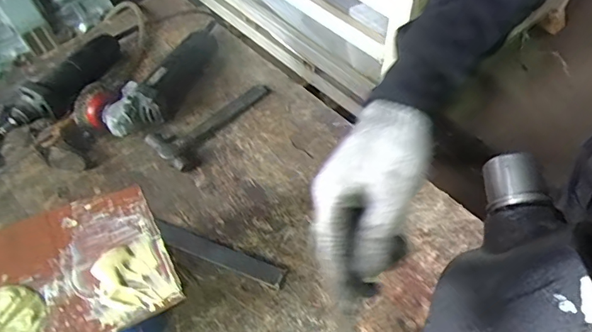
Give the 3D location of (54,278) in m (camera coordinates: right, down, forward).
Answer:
(-0.255, 0.119, 0.501)

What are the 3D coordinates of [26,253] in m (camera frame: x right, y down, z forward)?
(-0.294, 0.096, 0.518)

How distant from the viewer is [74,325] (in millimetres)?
470

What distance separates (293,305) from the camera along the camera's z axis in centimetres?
64.1

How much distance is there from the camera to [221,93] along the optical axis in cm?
90.5

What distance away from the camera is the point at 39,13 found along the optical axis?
1.788m

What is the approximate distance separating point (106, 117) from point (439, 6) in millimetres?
631

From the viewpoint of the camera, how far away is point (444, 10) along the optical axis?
348mm

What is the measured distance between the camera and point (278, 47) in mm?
1756

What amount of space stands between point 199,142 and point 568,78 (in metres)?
1.339

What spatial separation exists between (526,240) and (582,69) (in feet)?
4.882

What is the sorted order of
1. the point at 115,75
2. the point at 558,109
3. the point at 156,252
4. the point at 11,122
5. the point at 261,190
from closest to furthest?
1. the point at 156,252
2. the point at 261,190
3. the point at 11,122
4. the point at 115,75
5. the point at 558,109

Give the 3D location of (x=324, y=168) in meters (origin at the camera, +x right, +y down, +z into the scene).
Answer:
(0.021, 0.002, 0.351)

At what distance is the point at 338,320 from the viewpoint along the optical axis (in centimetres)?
62.3

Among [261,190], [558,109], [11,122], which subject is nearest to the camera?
[261,190]

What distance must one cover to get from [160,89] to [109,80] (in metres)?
0.171

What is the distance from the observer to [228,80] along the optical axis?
922mm

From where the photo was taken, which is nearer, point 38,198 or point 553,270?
point 553,270

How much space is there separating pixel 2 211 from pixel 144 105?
0.942 feet

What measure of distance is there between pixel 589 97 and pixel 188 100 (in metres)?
1.393

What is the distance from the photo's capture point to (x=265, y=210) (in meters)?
0.733

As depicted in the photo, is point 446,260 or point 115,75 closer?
point 446,260

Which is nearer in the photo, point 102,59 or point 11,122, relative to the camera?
point 11,122
